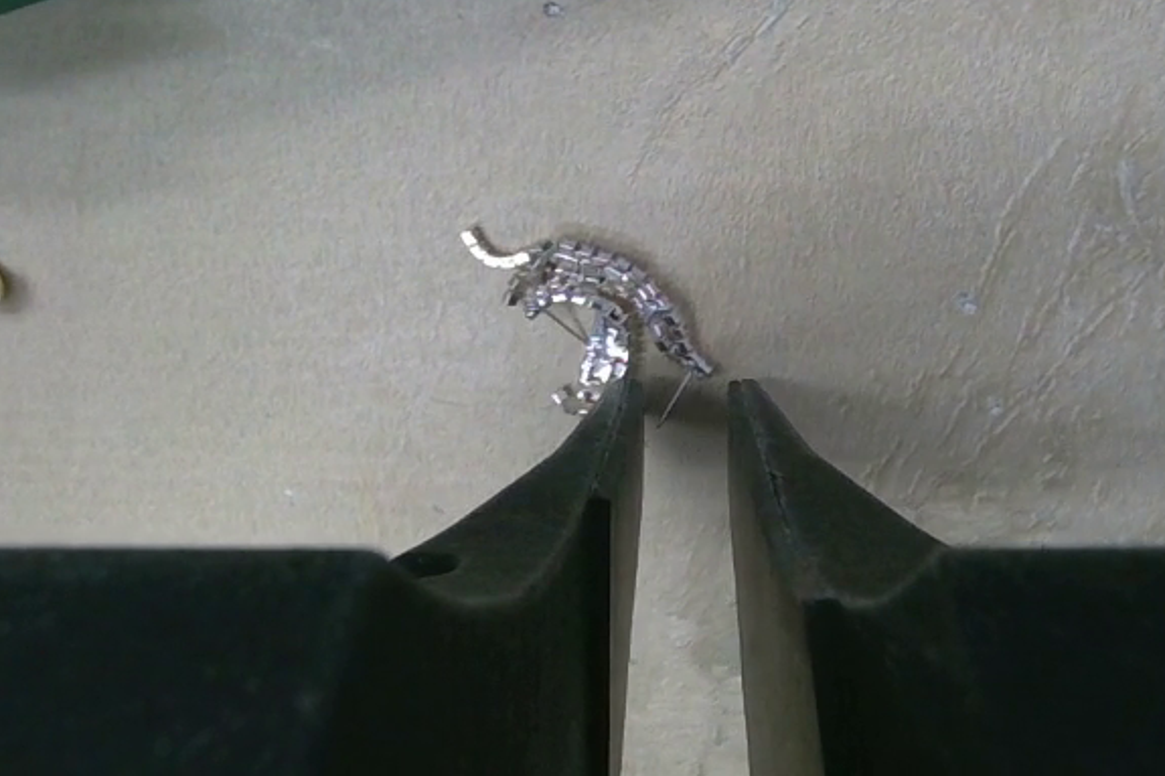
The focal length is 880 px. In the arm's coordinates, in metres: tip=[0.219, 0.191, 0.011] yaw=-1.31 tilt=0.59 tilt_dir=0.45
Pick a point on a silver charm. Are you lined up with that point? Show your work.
Silver charm: pixel (598, 300)
Where the gripper would land: (686, 388)
Offset right in the image ≈ -0.015 m
Offset up in the image ≈ 0.015 m
Image right, in the arm's axes = (cos(yaw), sin(yaw)) = (cos(-1.31), sin(-1.31)) = (0.258, -0.966)
Image up, in the arm's axes = (-sin(yaw), cos(yaw)) = (0.966, 0.258)
Move = offset right × image right + offset up × image up = -0.015 × (0.258, -0.966) + 0.015 × (0.966, 0.258) = (0.011, 0.018) m
New position = tip + move = (0.219, 0.191) + (0.011, 0.018) = (0.230, 0.209) m
Length of the move = √(0.011² + 0.018²) = 0.021 m
Lined up (within 0.02 m)? 0.021 ≥ 0.02, so no
